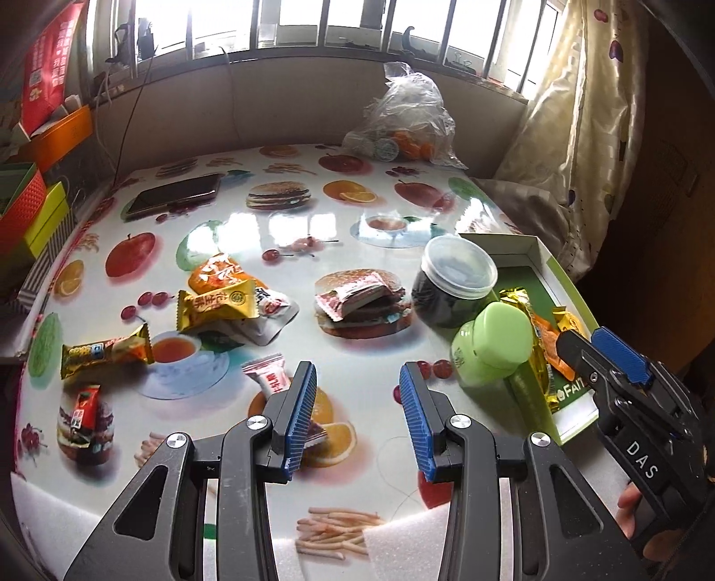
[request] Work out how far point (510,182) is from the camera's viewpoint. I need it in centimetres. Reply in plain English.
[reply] Point (510,182) is at a depth of 61.3 centimetres.
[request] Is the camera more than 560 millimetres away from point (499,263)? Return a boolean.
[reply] false
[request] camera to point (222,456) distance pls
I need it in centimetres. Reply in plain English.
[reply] The distance from the camera to point (222,456) is 6.1 centimetres.
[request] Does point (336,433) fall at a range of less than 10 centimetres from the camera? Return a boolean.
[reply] false
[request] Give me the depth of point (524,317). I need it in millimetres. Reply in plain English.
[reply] In this image, the depth of point (524,317) is roughly 188 millimetres.
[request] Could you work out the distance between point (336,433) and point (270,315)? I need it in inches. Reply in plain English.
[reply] Point (336,433) and point (270,315) are 4.6 inches apart.
